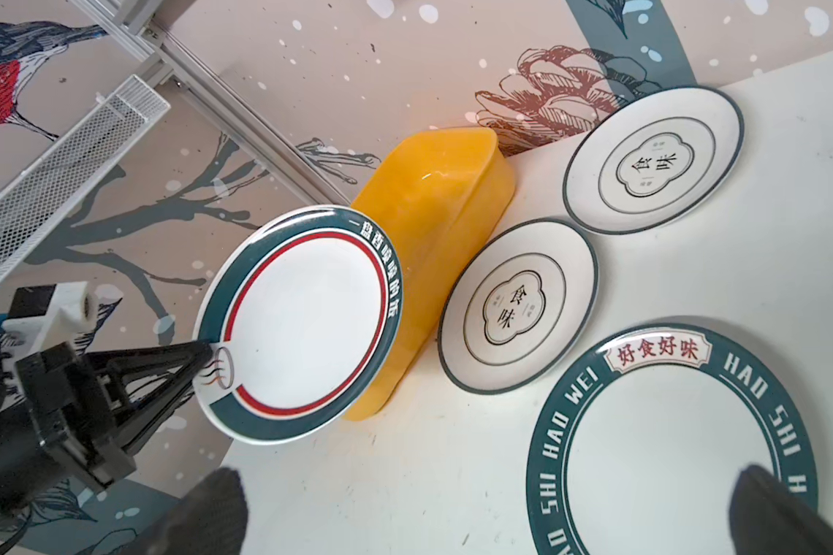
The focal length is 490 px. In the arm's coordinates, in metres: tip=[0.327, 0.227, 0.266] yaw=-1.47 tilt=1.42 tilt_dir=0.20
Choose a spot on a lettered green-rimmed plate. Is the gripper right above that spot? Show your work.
Lettered green-rimmed plate: at (671, 483)
Going straight down, the gripper lands: below the picture
Error right in the picture ≈ -0.029 m
Error up in the picture ≈ 0.100 m
Picture right, in the arm's axes = (cos(yaw), sin(yaw)) = (cos(-1.47), sin(-1.47)) = (0.101, -0.995)
Picture up, in the arm's axes = (-sin(yaw), cos(yaw)) = (0.995, 0.101)
Move = error right × picture right + error up × picture up = -0.029 × (0.101, -0.995) + 0.100 × (0.995, 0.101) = (0.097, 0.039) m
Target = tip + move = (0.327, 0.227) + (0.097, 0.039) = (0.424, 0.266) m
Distance to move = √(0.097² + 0.039²) = 0.105 m
Lined up (within 0.02 m)? 0.105 ≥ 0.02, so no
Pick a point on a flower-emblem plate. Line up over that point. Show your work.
Flower-emblem plate: at (519, 306)
Going straight down, the gripper lands: below the picture
Error right in the picture ≈ -0.123 m
Error up in the picture ≈ 0.283 m
Picture right, in the arm's axes = (cos(yaw), sin(yaw)) = (cos(-1.47), sin(-1.47)) = (0.101, -0.995)
Picture up, in the arm's axes = (-sin(yaw), cos(yaw)) = (0.995, 0.101)
Move = error right × picture right + error up × picture up = -0.123 × (0.101, -0.995) + 0.283 × (0.995, 0.101) = (0.269, 0.151) m
Target = tip + move = (0.327, 0.227) + (0.269, 0.151) = (0.596, 0.378) m
Distance to move = √(0.269² + 0.151²) = 0.308 m
Lined up before the move (within 0.02 m)? 0.308 ≥ 0.02, so no
